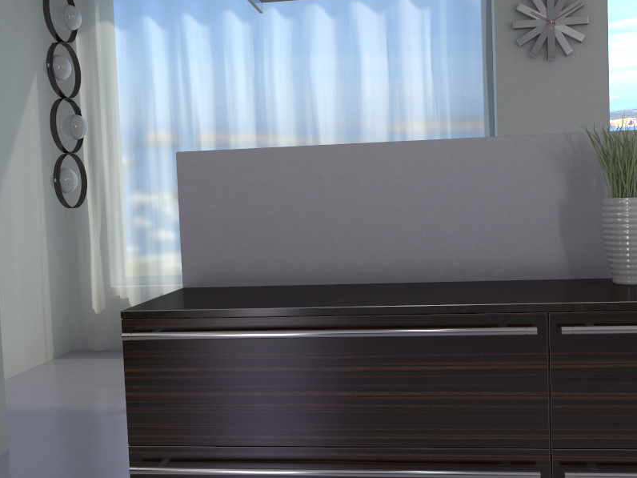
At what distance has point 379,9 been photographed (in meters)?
5.06

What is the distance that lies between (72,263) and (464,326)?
4552 millimetres

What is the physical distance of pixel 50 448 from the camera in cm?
341

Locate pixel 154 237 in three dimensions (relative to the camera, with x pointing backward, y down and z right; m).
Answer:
(-5.49, -0.01, -1.26)

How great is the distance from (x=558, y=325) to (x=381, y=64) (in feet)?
12.1

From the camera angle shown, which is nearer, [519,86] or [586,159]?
[586,159]

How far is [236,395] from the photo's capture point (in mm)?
1860

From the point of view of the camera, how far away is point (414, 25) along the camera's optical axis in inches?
199

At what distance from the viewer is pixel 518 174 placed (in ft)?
7.10

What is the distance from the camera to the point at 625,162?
2.04 metres

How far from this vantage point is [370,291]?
2.08m

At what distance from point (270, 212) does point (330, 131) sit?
9.78 ft

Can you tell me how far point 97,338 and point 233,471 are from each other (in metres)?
4.02

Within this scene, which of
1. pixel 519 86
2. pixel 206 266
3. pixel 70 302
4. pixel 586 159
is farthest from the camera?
pixel 70 302

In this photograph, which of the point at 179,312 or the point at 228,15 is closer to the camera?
the point at 179,312

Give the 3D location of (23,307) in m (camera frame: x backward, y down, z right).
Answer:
(-5.08, 0.48, -2.08)

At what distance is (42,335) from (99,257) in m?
0.70

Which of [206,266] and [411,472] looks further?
[206,266]

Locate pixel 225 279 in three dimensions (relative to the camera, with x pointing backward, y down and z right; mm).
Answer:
(-2335, 133, -305)

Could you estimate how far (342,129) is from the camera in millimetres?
5155

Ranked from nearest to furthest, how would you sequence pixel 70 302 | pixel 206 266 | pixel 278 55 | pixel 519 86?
1. pixel 206 266
2. pixel 519 86
3. pixel 278 55
4. pixel 70 302

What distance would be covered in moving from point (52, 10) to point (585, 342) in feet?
16.8

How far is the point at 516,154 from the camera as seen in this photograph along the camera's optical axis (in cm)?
216
